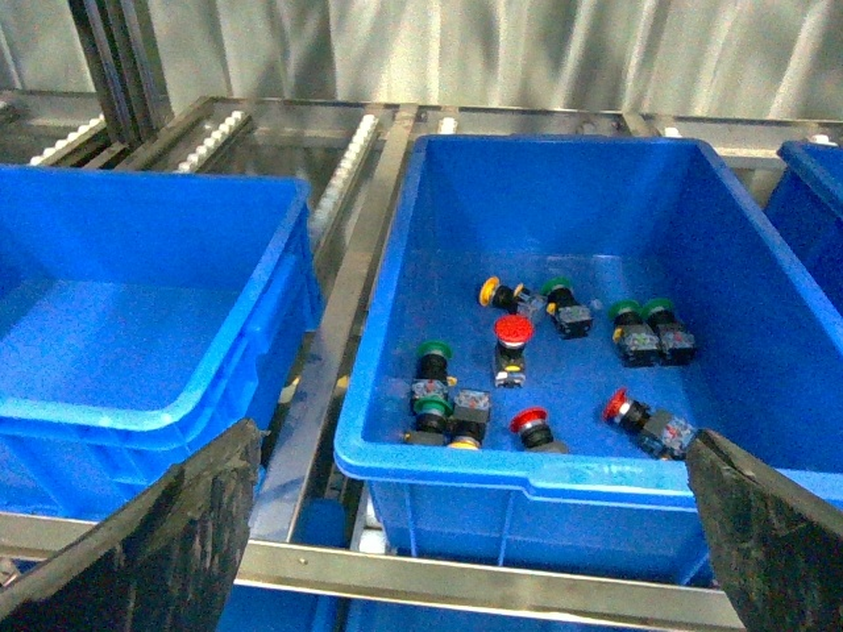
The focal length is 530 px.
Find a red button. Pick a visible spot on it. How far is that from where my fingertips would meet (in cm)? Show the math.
Where the fingertips would meet: pixel (467, 434), depth ≈ 10.2 cm
Red button: pixel (514, 329), depth ≈ 57.7 cm
Forward = object depth - fingertip depth = 57.7 - 10.2 = 47.5 cm
Right of the fingertips ≈ 9.3 cm
Down from the fingertips ≈ -1.5 cm
Straight-line distance = √(forward² + right² + down²) = √(47.5² + 9.3² + (-1.5)²) = 48.4 cm
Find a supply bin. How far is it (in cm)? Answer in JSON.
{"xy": [636, 217], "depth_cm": 69.5}
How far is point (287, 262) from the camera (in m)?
0.502
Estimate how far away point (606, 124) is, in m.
0.976
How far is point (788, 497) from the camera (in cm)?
7.8
